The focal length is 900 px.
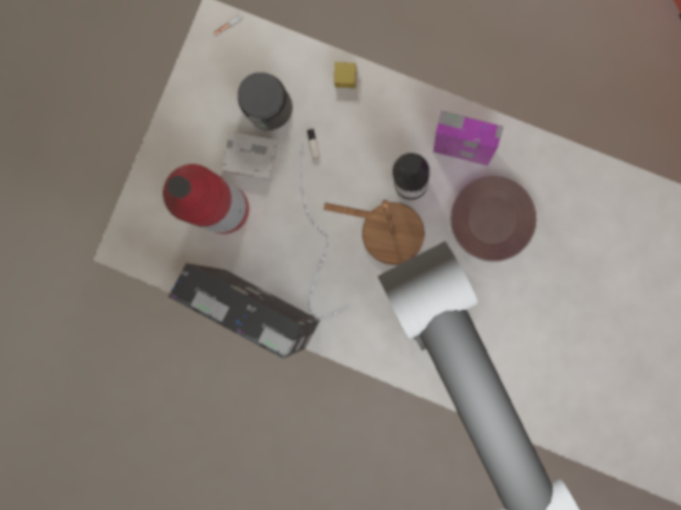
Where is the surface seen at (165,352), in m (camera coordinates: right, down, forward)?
(-0.435, 0.244, 2.269)

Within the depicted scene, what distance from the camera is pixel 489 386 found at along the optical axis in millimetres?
1006

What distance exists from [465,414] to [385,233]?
0.57m

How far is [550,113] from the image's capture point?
2.22 meters

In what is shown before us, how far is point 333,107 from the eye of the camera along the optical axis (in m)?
1.57

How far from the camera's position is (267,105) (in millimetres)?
1471

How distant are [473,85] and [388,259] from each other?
0.87 meters

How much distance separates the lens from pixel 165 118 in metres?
1.59

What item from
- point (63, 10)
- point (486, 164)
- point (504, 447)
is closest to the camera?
point (504, 447)

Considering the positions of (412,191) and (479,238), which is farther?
(479,238)

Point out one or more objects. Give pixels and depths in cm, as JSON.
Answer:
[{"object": "plate", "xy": [493, 219], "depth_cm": 153.1}, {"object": "box", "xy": [244, 309], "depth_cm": 128.4}, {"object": "cube", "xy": [344, 74], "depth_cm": 153.1}]

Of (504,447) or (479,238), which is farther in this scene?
(479,238)

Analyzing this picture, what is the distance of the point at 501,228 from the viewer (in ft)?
5.02

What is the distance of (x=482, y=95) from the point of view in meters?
2.24

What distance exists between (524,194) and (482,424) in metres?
0.60

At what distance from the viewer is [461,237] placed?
1521 millimetres

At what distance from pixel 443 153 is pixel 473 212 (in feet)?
0.37

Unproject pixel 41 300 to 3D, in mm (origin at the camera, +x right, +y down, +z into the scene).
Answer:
(-750, 114, 2301)
